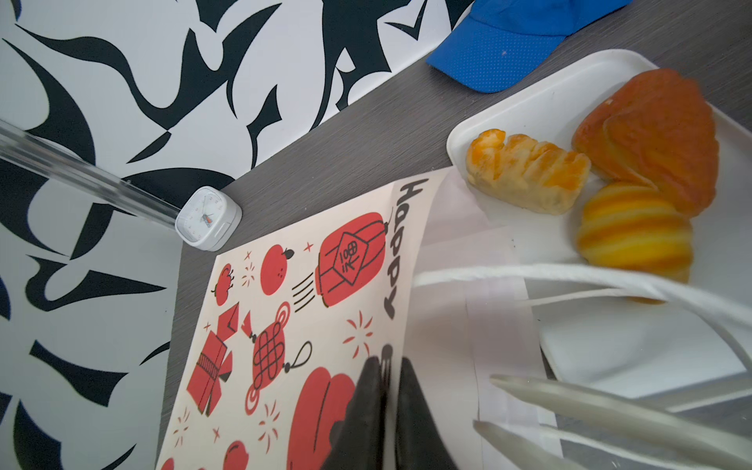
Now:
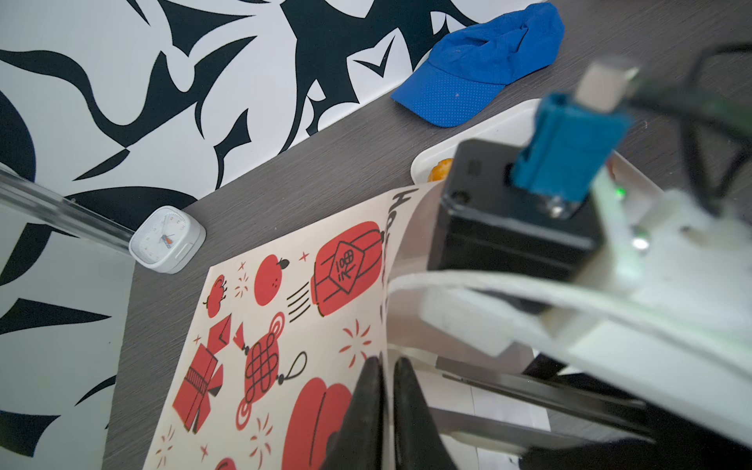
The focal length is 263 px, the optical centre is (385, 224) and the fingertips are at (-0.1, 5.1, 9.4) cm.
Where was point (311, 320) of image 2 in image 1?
[315, 311]
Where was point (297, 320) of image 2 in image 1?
[302, 311]
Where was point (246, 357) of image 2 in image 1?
[254, 344]
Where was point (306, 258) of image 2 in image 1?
[310, 249]
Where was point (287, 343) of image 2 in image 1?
[293, 332]
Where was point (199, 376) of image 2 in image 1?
[210, 362]
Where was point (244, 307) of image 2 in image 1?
[251, 296]
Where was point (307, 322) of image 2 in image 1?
[312, 313]
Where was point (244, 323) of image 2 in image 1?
[251, 312]
